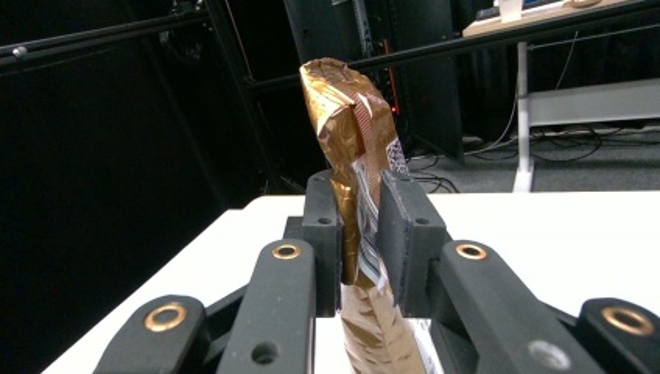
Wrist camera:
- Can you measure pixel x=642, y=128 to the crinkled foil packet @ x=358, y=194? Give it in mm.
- About 2138 mm, straight-line.
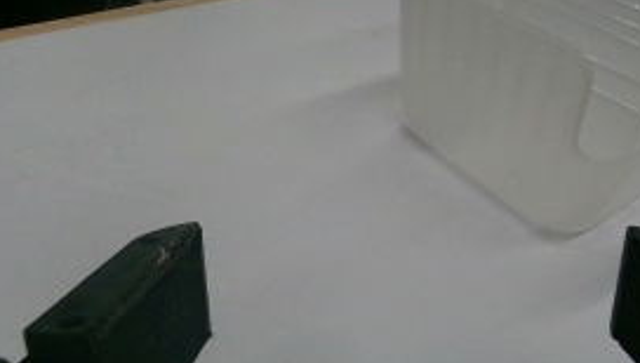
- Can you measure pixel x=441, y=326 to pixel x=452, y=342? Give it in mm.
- About 9 mm, straight-line.
